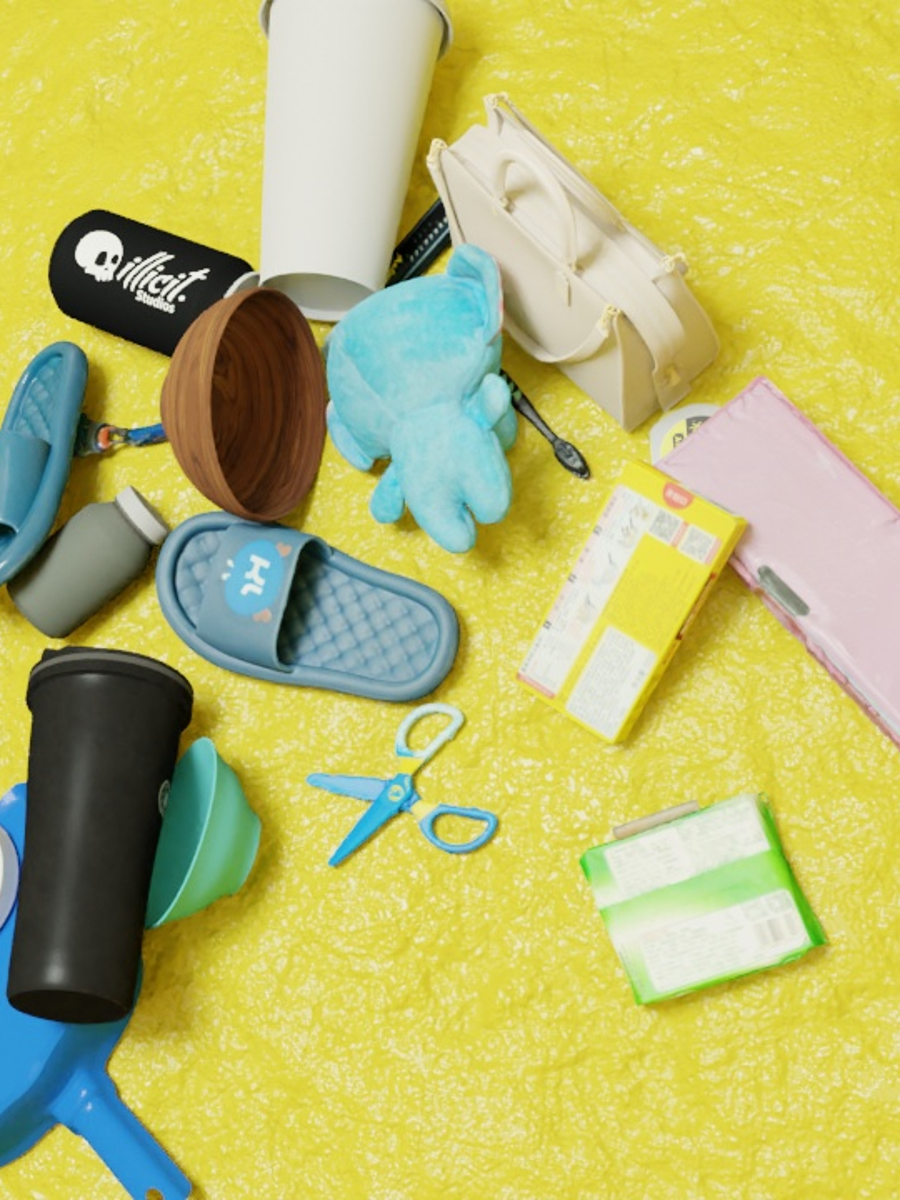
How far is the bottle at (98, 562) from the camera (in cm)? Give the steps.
Edges: (147, 503), (29, 622)
Real span parallel to the image plane ≈ 11.3 cm
Span in the image = √((147 − 29)² + (622 − 503)²) = 168 px
Focal length ≈ 1530 px
Depth = focal length × real span / span in the image = 1530 × 11.3 / 168 = 102.9 cm
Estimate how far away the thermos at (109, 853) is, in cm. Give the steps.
Edges: (117, 649), (43, 1018)
Real span parallel to the image plane ≈ 22.8 cm
Span in the image = √((117 − 43)² + (1018 − 649)²) = 376 px
Depth = focal length × real span / span in the image = 1530 × 22.8 / 376 = 92.8 cm
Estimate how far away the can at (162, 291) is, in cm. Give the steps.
Edges: (57, 239), (223, 298)
Real span parallel to the image plane ≈ 12.2 cm
Span in the image = √((223 − 57)² + (298 − 239)²) = 176 px
Depth = focal length × real span / span in the image = 1530 × 12.2 / 176 = 106.1 cm
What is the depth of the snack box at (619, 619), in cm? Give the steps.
Edges: (690, 490), (565, 710)
Real span parallel to the image plane ≈ 14.8 cm
Span in the image = √((690 − 565)² + (710 − 490)²) = 253 px
Depth = focal length × real span / span in the image = 1530 × 14.8 / 253 = 89.5 cm
